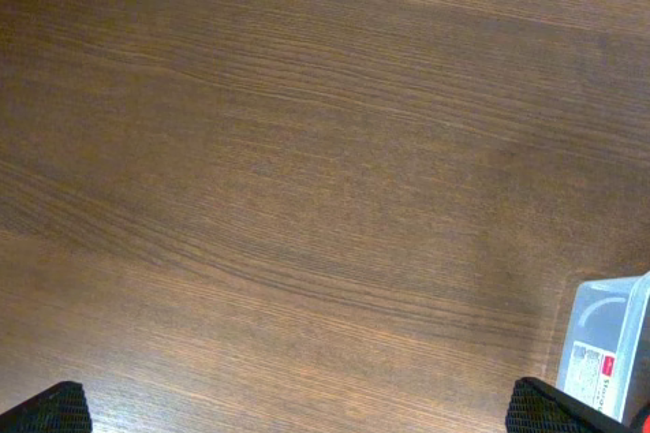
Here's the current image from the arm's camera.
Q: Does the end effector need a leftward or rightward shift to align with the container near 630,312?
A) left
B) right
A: B
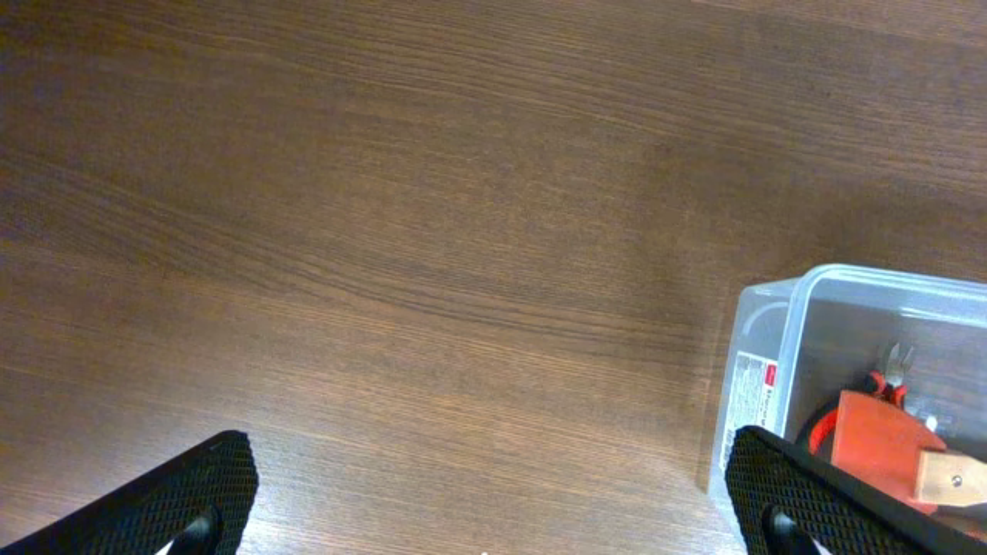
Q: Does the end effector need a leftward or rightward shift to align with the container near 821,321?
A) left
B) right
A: B
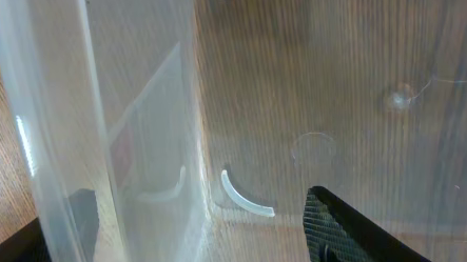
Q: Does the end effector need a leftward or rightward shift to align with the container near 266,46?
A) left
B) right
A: B
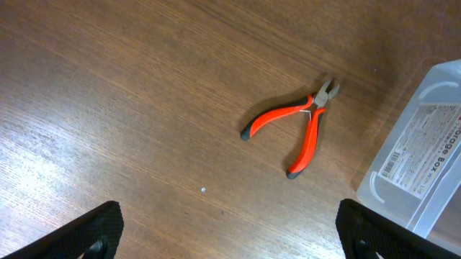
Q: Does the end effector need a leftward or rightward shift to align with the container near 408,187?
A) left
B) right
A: B
